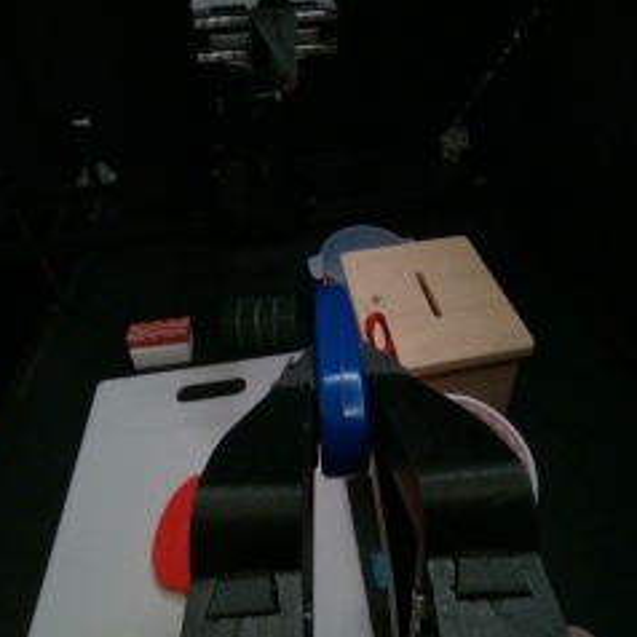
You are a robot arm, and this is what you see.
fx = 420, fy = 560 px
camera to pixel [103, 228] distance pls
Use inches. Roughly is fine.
29 in.
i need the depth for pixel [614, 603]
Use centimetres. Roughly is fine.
34 cm.
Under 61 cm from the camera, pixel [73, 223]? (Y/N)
N.
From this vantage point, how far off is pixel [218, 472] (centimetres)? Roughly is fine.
8 cm.
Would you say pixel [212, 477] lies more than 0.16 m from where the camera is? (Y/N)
N.
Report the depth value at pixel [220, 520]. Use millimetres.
72 mm.
